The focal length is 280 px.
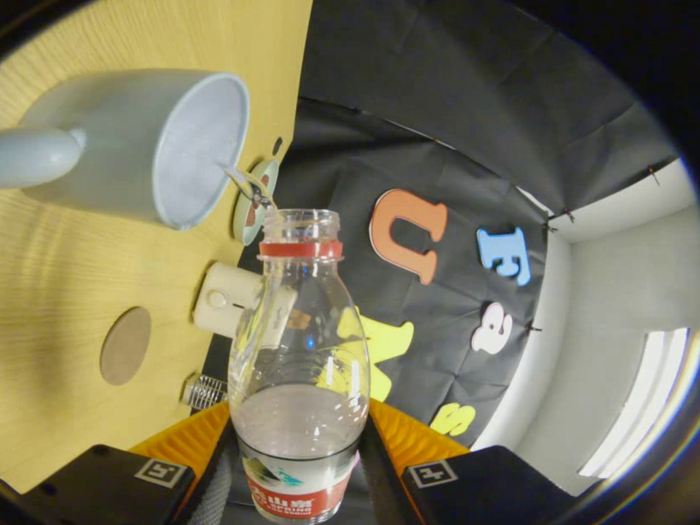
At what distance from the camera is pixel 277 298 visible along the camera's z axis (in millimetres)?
95

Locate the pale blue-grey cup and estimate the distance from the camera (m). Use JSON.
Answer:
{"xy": [147, 148], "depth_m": 0.055}

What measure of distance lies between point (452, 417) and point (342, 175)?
1.203 metres

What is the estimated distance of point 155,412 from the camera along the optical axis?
0.296m

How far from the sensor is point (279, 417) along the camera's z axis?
0.278 feet

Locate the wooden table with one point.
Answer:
(2, 298)

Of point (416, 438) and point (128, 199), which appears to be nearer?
point (128, 199)

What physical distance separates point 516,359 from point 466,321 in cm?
51.2

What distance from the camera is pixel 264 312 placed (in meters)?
0.094

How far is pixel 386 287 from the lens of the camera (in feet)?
2.922

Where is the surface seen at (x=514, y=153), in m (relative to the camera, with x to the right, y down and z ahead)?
(0.703, -0.530, 0.925)

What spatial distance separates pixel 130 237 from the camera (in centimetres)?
17.7

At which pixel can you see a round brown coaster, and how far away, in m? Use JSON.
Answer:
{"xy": [126, 346], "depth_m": 0.193}

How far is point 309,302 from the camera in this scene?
97mm

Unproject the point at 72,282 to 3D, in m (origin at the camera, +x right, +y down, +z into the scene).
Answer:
(-0.176, 0.008, 0.112)

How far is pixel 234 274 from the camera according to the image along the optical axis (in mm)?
408

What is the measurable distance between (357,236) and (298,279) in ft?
2.545

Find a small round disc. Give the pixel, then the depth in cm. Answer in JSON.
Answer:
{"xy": [243, 218], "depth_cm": 47.2}

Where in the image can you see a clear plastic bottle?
(298,348)

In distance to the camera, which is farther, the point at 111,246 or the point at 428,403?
the point at 428,403

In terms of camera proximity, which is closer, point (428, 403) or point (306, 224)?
point (306, 224)

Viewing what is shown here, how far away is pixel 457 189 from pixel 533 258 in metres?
0.614
